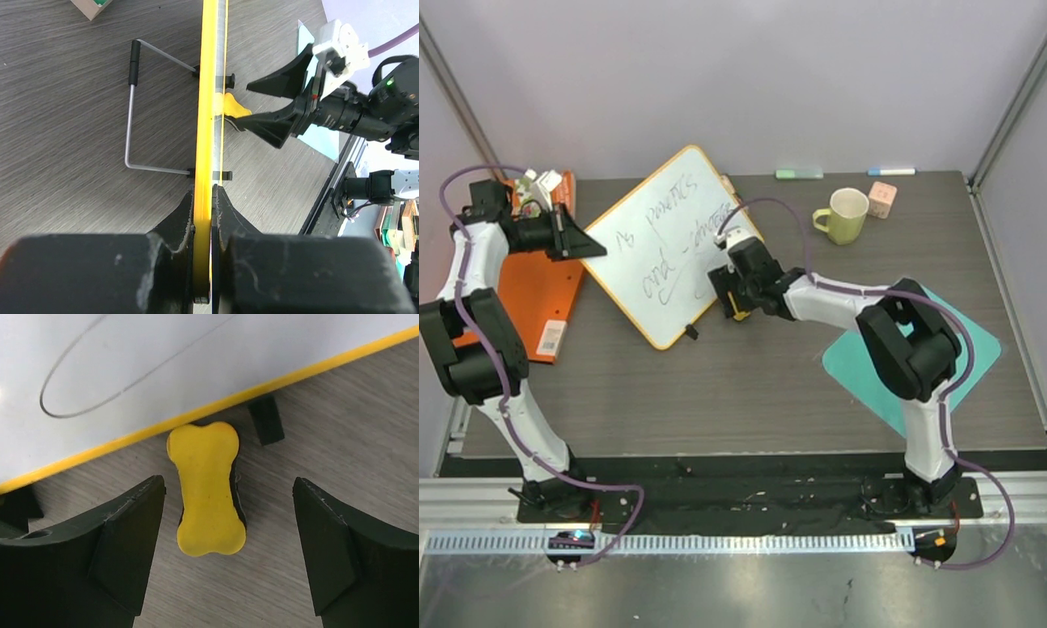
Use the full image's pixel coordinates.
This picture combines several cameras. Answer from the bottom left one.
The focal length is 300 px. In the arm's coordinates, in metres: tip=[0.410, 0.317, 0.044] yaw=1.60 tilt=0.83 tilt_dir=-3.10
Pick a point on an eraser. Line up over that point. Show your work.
Eraser: pixel (208, 493)
Spot straight below the gripper: (227, 481)
Error right in the image: about -0.010 m
Error up in the image: about -0.007 m
Image right, in the arm's axes = (cos(yaw), sin(yaw)) = (cos(1.60), sin(1.60)) = (-0.029, 1.000)
Image up, in the arm's axes = (-sin(yaw), cos(yaw)) = (-1.000, -0.029)
Move = error right * image right + error up * image up = -0.010 * (-0.029, 1.000) + (-0.007) * (-1.000, -0.029) = (0.007, -0.010) m
Target = tip + move = (0.410, 0.317) + (0.007, -0.010) = (0.417, 0.307) m
Distance to move = sqrt(0.007^2 + (-0.010)^2) = 0.012 m
Already lined up (within 0.02 m)? 0.012 < 0.02, so yes
